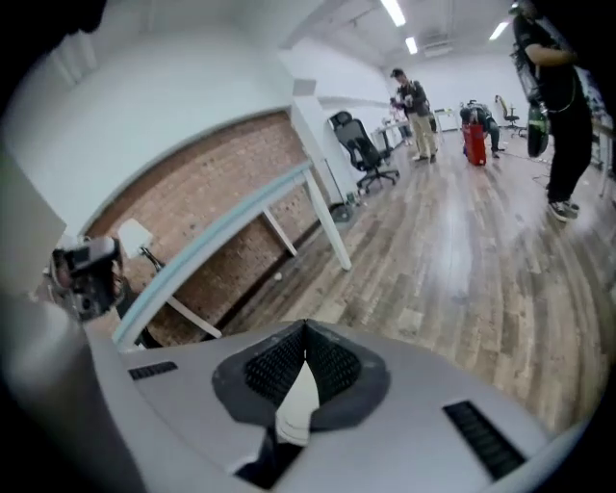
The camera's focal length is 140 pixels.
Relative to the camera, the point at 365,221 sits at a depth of 1.4 meters.
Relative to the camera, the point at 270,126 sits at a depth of 1.3 meters.
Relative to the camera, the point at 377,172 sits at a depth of 1.9 meters.
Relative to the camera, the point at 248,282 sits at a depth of 1.3 meters.
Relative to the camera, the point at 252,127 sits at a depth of 1.2 meters.
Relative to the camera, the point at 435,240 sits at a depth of 0.8 meters.
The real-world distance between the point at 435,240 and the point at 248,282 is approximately 1.6 meters.
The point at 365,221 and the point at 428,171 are 1.4 meters apart.
